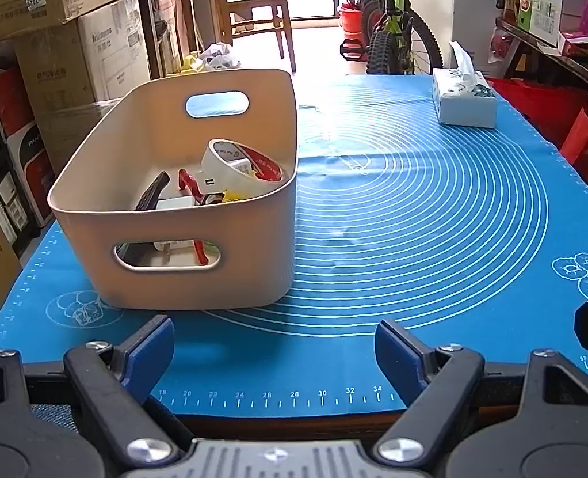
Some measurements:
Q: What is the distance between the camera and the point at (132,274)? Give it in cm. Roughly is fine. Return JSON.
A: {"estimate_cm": 32}
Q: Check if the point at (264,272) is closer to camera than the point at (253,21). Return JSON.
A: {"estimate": true}
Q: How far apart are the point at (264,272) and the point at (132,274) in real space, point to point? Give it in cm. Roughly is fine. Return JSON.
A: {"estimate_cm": 10}
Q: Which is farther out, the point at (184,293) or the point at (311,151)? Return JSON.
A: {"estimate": "point at (311,151)"}
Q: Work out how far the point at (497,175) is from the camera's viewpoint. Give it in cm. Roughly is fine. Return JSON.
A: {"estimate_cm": 49}
